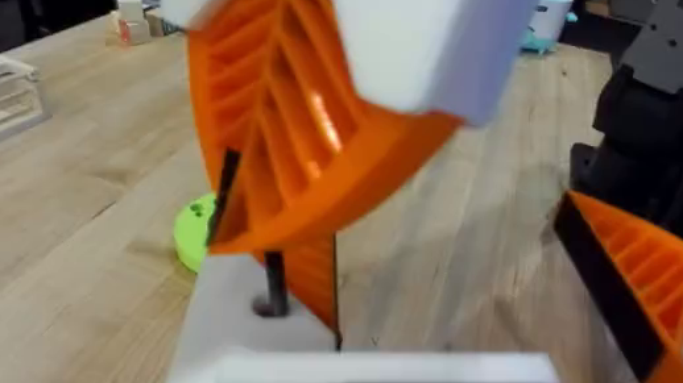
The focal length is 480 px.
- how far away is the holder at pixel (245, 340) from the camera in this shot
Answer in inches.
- 4.7 inches
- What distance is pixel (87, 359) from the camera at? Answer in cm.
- 29.2 centimetres
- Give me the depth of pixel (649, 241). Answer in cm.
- 16.5 centimetres
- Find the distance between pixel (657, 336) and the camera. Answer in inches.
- 5.5 inches
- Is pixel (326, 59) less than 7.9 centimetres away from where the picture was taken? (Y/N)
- N
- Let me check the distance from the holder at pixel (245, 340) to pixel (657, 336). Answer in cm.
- 11.6 centimetres
